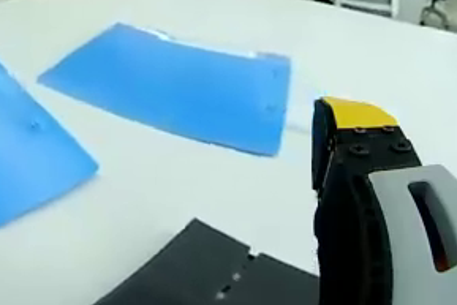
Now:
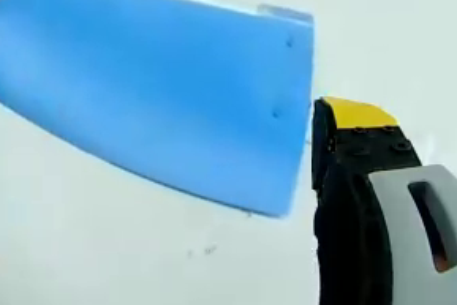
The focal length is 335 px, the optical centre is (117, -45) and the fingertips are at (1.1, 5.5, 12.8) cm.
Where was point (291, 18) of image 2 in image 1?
[279, 60]
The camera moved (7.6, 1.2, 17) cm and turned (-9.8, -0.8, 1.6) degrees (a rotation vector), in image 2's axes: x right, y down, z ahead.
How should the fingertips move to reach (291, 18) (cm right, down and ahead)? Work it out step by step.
Match in image 1: (279, 60)
Lens distortion: too large to triangulate
Estimated depth ≈ 32.0 cm
Right of the camera ≈ 18.6 cm
Down from the camera ≈ 6.7 cm
From the fingertips = (right, down, depth) − fingertips = (18.6, 6.7, 32.0) − (1.1, 5.5, 12.8) = (17.5, 1.2, 19.2) cm
Between the fingers? no
